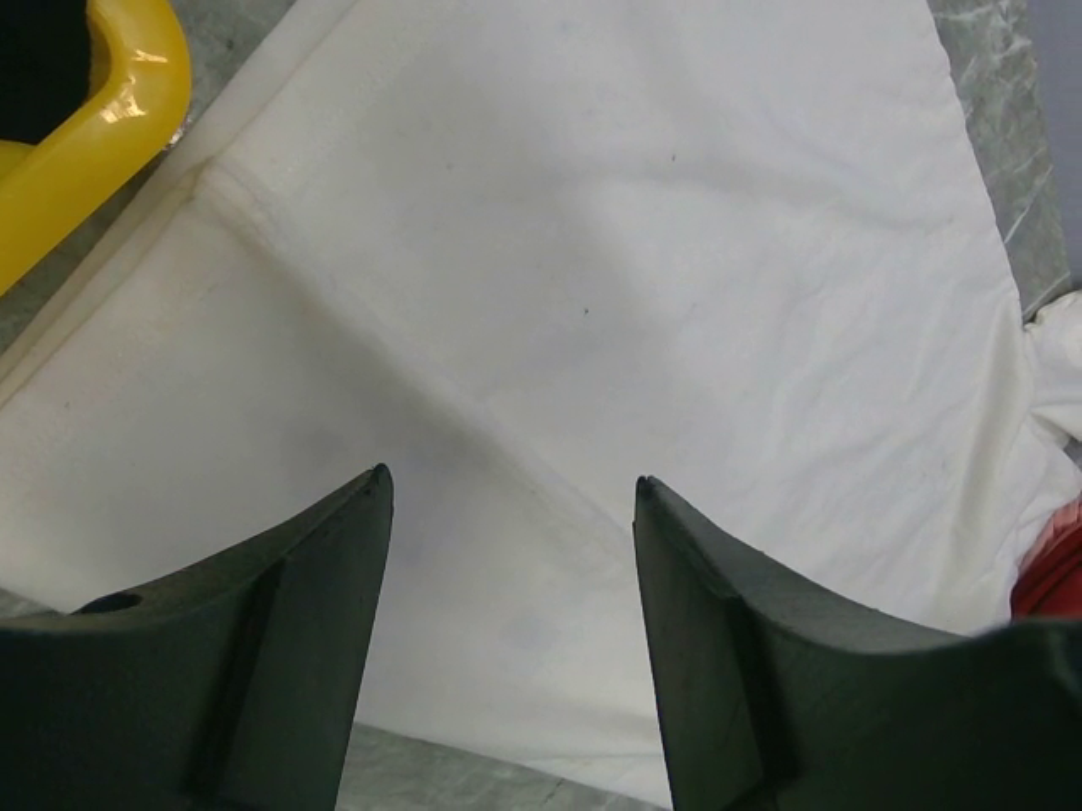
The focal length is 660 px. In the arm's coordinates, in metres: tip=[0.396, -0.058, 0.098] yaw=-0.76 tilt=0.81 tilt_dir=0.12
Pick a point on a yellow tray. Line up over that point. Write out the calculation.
Yellow tray: pixel (54, 181)
Going straight down, the gripper lands at: (380, 403)
Offset right in the image ≈ -0.075 m
Offset up in the image ≈ 0.065 m
Image right, in the arm's axes = (cos(yaw), sin(yaw)) = (cos(-0.76), sin(-0.76)) = (0.725, -0.689)
Image up, in the arm's axes = (-sin(yaw), cos(yaw)) = (0.689, 0.725)
Move = offset right · image right + offset up · image up = -0.075 · (0.725, -0.689) + 0.065 · (0.689, 0.725) = (-0.010, 0.099) m
Target = tip + move = (0.396, -0.058) + (-0.010, 0.099) = (0.386, 0.041) m
Distance to move = √((-0.010)² + 0.099²) = 0.100 m
Lined up before moving (within 0.02 m)? 0.100 ≥ 0.02, so no
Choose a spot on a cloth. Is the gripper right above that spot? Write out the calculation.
Cloth: pixel (524, 254)
Going straight down, the gripper lands at: (380, 403)
Offset right in the image ≈ 0.054 m
Offset up in the image ≈ 0.046 m
Image right, in the arm's axes = (cos(yaw), sin(yaw)) = (cos(-0.76), sin(-0.76)) = (0.725, -0.689)
Image up, in the arm's axes = (-sin(yaw), cos(yaw)) = (0.689, 0.725)
Move = offset right · image right + offset up · image up = 0.054 · (0.725, -0.689) + 0.046 · (0.689, 0.725) = (0.071, -0.004) m
Target = tip + move = (0.396, -0.058) + (0.071, -0.004) = (0.467, -0.062) m
Distance to move = √(0.071² + (-0.004)²) = 0.071 m
Lined up (within 0.02 m)? 0.071 ≥ 0.02, so no
